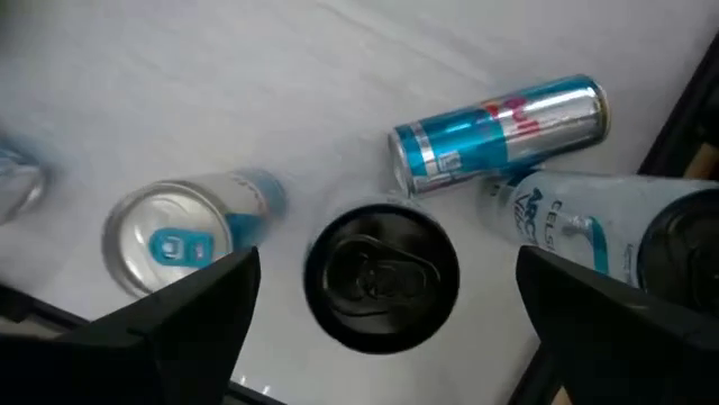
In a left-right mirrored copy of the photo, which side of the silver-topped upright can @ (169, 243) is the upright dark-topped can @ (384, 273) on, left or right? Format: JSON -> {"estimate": "left"}
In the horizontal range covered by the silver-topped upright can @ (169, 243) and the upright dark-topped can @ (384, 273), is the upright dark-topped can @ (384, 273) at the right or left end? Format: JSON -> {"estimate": "right"}
